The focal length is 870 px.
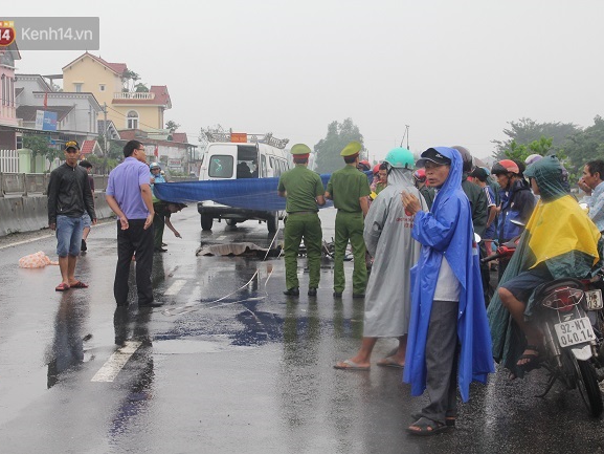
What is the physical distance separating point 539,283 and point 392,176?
170cm

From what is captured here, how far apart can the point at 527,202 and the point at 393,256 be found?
3074 millimetres

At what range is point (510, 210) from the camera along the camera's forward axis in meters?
9.84

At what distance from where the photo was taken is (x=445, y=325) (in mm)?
5506

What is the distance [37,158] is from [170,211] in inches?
1674

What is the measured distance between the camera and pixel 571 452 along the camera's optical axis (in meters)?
5.11

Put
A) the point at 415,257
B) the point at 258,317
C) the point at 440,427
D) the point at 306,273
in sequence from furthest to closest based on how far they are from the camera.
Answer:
the point at 306,273
the point at 258,317
the point at 415,257
the point at 440,427

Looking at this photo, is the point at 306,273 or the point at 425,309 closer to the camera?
the point at 425,309

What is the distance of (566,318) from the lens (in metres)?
5.91

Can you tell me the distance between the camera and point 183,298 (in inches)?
424

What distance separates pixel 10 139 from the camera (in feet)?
181

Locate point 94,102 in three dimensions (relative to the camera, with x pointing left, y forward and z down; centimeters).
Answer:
(1746, 7368, -1049)

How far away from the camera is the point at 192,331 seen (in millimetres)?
8562

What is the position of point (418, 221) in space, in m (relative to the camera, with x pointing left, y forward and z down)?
(-0.75, 5.63, -0.03)

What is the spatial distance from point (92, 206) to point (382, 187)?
428 cm

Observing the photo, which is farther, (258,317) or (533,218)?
(258,317)

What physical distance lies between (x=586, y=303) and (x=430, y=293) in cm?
126

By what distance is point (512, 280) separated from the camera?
6279mm

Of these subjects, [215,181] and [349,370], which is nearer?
[349,370]

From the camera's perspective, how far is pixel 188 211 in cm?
3672

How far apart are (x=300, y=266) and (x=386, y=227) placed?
7400 millimetres

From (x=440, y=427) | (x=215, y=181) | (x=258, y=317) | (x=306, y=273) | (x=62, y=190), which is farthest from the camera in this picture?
(x=215, y=181)

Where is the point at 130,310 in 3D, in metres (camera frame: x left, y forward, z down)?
(1.91, 9.74, 0.93)
